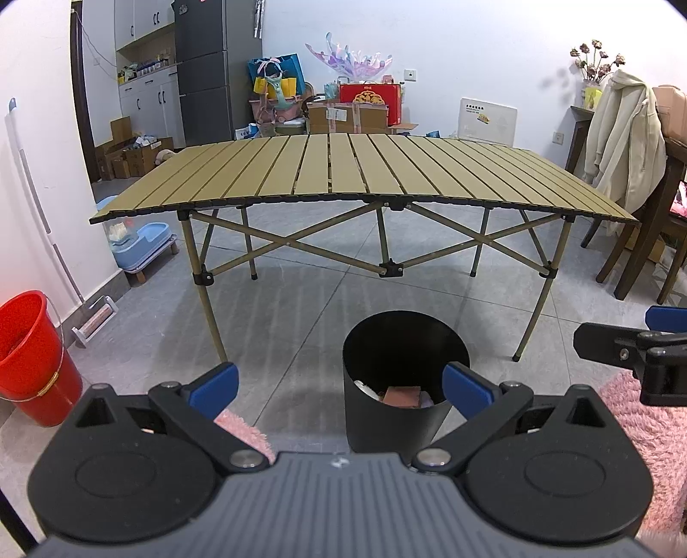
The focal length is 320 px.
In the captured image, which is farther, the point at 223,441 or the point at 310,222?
the point at 310,222

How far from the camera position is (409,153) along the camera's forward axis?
0.718 m

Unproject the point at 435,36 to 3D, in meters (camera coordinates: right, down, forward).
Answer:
(0.677, -1.825, 1.731)

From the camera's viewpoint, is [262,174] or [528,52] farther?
[528,52]

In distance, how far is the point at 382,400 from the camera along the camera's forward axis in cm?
64.1

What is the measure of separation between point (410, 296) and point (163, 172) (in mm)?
846

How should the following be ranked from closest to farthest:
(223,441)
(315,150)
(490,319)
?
(223,441)
(315,150)
(490,319)

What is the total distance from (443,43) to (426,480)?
8.452ft

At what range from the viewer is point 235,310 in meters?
1.016

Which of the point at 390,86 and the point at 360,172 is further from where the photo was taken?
the point at 390,86

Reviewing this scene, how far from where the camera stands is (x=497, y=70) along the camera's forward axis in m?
1.728

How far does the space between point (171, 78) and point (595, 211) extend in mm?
3268

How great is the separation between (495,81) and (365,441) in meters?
2.419

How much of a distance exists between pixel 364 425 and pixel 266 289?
701mm

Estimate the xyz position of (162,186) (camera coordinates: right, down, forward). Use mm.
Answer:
(-378, -211, 576)

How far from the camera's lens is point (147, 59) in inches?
88.86

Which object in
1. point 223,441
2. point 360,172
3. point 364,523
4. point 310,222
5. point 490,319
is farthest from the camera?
point 310,222

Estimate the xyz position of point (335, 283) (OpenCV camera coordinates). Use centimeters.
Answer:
(-2.3, -1.5, 113.5)

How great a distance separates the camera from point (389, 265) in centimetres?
64.4

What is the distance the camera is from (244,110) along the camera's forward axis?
2188mm

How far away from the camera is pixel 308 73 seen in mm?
2129

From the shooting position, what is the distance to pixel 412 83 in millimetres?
2012
